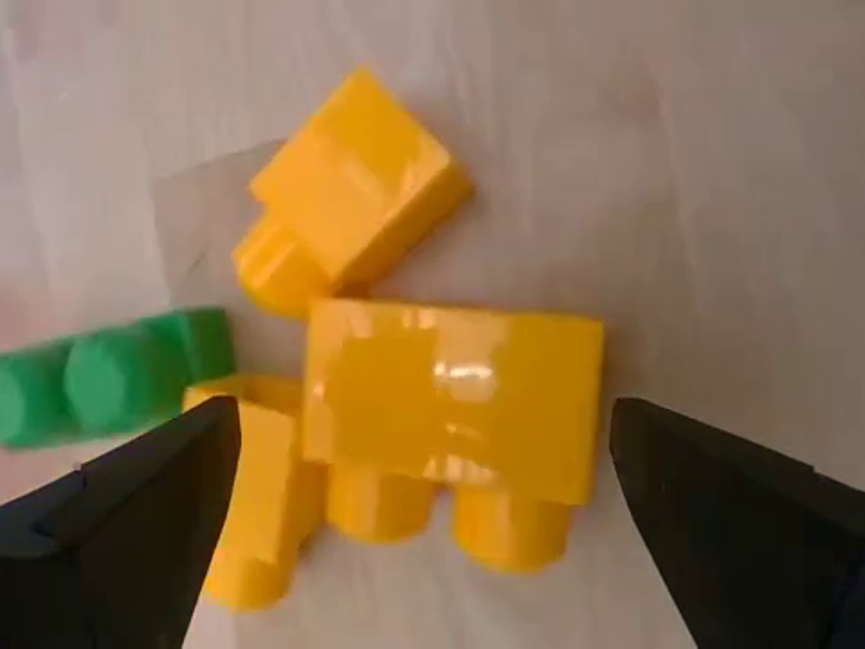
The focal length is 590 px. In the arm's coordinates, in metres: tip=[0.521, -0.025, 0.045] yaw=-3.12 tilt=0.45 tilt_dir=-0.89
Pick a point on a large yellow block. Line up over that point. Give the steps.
Large yellow block: pixel (453, 401)
Spot straight below the gripper: (442, 421)
Error right in the picture ≈ 0.003 m
Error up in the picture ≈ 0.005 m
Picture right, in the arm's axes = (cos(yaw), sin(yaw)) = (cos(-3.12), sin(-3.12)) = (-1.000, -0.022)
Picture up, in the arm's axes = (-sin(yaw), cos(yaw)) = (0.022, -1.000)
Move = error right × picture right + error up × picture up = 0.003 × (-1.000, -0.022) + 0.005 × (0.022, -1.000) = (-0.003, -0.005) m
New position = tip + move = (0.521, -0.025) + (-0.003, -0.005) = (0.518, -0.030) m
Distance to move = √((-0.003)² + (-0.005)²) = 0.006 m
Already lined up (within 0.02 m)? 0.006 < 0.02, so yes
